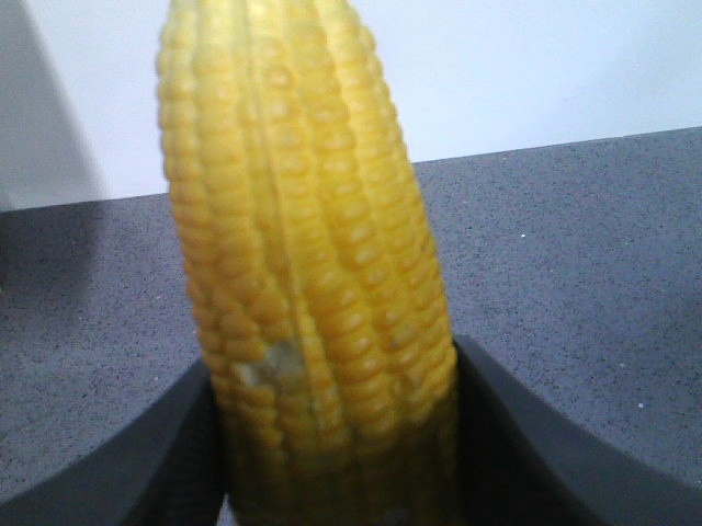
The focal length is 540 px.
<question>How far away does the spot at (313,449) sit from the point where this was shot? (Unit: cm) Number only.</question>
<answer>9.2</answer>
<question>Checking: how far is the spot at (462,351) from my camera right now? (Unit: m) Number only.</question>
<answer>0.105</answer>
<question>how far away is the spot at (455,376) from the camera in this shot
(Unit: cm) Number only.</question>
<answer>10.3</answer>
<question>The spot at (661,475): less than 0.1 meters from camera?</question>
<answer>yes</answer>
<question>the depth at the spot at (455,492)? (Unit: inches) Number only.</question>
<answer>4.1</answer>
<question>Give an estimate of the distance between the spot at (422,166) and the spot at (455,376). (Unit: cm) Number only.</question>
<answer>51.8</answer>
